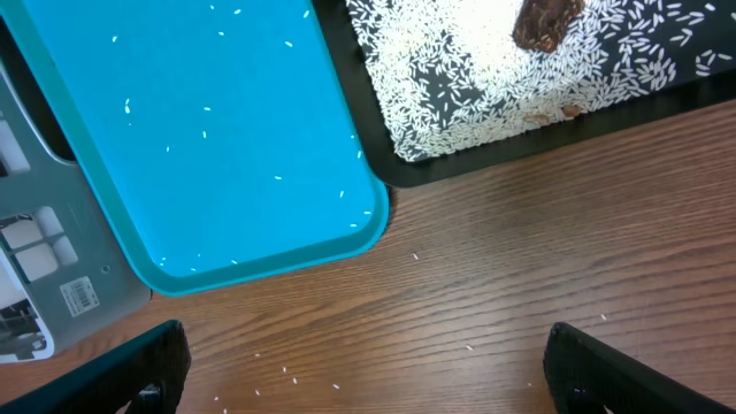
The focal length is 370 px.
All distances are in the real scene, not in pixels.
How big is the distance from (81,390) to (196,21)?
0.315 meters

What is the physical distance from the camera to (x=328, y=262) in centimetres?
34.0

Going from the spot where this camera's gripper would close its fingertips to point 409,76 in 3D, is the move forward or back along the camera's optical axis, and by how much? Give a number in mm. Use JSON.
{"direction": "forward", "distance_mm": 171}

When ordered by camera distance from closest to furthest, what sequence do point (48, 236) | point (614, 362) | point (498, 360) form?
point (614, 362) < point (498, 360) < point (48, 236)

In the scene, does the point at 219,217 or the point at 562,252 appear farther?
the point at 219,217

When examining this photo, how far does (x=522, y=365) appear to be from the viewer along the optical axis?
1.024ft

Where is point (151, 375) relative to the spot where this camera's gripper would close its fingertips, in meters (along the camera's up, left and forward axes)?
(-0.002, 0.046, -0.015)

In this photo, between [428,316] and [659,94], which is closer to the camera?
[659,94]

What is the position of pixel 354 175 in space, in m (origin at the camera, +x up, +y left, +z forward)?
(0.024, 0.008, 0.302)

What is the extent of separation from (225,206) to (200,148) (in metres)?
0.057

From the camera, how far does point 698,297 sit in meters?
0.255

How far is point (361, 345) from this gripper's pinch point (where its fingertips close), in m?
0.281

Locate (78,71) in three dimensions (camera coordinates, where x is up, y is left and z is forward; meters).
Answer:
(0.128, 0.275, 0.355)

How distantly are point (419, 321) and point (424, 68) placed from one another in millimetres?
210

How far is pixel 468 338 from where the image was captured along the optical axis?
0.320 m

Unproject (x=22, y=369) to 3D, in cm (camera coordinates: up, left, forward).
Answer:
(-25.6, 53.3, 57.7)

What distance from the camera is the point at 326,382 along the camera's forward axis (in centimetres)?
38.6

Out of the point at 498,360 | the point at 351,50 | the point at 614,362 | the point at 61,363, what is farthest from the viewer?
the point at 61,363

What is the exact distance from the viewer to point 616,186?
25.0 cm

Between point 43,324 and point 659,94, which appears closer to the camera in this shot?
point 659,94

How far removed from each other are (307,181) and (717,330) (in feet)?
1.044

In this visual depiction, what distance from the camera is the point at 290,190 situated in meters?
0.324

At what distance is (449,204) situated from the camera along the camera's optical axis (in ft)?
0.949

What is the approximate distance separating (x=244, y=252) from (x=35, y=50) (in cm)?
28.0

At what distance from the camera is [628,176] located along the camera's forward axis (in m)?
0.246

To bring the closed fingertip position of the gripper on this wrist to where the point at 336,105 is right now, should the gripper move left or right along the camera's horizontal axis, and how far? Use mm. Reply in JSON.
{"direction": "left", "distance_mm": 22}

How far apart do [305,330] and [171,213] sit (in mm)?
179
